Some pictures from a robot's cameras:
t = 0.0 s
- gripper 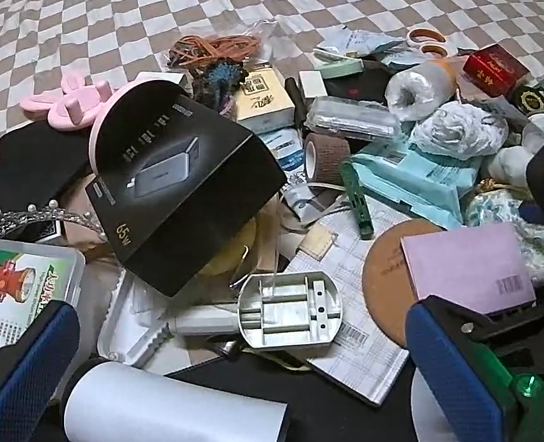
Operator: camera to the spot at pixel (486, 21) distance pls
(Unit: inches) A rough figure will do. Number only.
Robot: 17
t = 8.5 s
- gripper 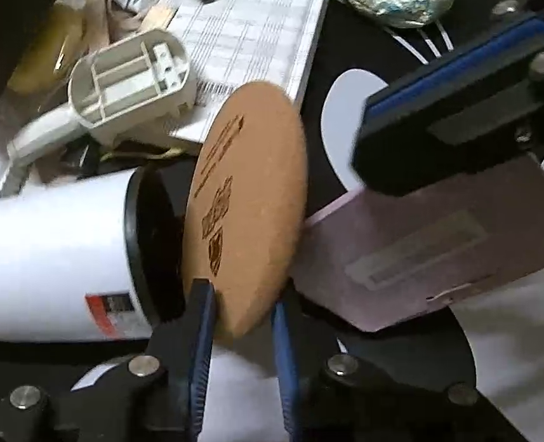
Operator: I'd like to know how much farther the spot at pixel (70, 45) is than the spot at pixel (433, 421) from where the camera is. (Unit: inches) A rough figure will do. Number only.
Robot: 4
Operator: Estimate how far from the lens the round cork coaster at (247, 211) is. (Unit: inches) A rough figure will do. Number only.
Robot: 5
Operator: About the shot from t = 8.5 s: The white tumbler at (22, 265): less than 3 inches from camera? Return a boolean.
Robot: false
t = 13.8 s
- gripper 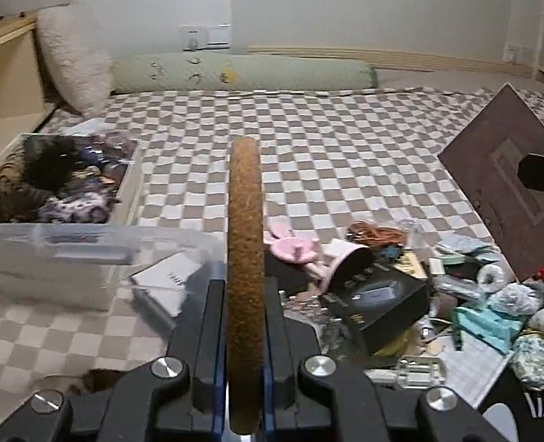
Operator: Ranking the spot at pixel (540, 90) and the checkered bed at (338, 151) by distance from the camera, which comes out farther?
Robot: spot at pixel (540, 90)
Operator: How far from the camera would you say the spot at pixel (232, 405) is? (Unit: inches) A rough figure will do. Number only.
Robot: 3
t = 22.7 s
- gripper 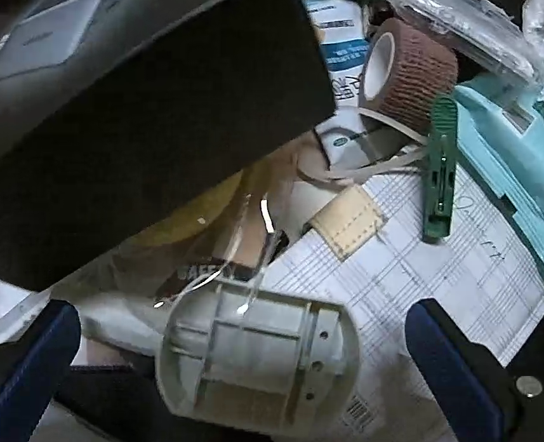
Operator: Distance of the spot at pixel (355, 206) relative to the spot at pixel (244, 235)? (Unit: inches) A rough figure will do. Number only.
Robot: 2
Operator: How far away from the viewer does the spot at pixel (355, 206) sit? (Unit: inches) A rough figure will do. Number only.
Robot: 6
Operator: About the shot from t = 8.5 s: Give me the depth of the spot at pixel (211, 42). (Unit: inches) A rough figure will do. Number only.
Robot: 8
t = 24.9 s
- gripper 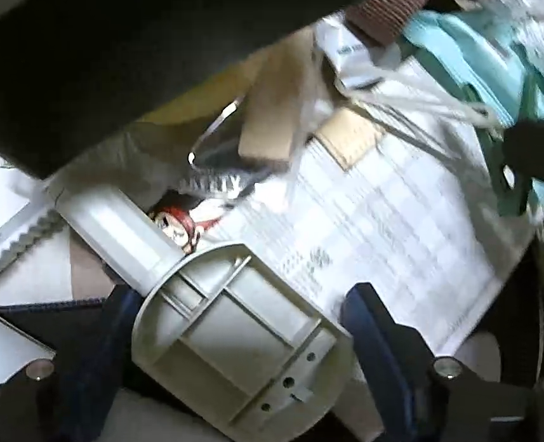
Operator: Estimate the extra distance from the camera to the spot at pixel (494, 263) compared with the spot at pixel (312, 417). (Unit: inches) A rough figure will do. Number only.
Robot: 2
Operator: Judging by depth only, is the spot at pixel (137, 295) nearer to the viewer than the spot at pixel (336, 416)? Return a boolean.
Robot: true
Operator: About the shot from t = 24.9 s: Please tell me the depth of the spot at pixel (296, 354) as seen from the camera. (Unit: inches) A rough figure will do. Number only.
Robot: 4
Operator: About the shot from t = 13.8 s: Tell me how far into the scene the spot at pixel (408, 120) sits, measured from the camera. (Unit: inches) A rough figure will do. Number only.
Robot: 42
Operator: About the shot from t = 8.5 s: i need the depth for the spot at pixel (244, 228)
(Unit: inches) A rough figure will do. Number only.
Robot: 5
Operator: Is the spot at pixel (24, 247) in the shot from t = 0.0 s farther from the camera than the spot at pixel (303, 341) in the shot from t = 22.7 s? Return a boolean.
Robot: true
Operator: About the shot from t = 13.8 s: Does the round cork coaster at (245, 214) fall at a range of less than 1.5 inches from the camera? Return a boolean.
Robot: false
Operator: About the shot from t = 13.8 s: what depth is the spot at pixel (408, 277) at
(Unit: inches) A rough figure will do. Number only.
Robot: 17
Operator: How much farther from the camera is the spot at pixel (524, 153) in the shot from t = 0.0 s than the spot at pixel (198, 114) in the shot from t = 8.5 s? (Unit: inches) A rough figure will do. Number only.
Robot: 3
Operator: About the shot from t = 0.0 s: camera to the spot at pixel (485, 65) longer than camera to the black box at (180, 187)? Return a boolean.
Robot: true
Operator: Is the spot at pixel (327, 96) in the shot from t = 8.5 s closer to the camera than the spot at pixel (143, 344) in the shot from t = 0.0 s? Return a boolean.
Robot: true
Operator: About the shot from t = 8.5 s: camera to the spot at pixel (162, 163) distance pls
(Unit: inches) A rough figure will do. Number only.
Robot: 8
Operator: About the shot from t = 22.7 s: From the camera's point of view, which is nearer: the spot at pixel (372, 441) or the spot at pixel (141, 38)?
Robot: spot at pixel (141, 38)
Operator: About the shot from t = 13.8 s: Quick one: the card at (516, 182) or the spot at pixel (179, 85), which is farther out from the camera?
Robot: spot at pixel (179, 85)
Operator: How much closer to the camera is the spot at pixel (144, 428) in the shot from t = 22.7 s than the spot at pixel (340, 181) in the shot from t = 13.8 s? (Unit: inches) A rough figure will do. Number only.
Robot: 26
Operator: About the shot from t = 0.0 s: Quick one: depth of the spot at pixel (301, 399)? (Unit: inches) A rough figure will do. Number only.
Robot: 9
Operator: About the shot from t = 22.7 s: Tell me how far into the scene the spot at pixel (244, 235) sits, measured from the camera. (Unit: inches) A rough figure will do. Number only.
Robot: 5
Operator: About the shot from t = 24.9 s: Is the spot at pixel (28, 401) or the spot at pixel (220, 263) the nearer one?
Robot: spot at pixel (28, 401)
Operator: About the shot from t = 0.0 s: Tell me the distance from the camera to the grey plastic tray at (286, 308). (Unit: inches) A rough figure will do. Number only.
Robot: 9
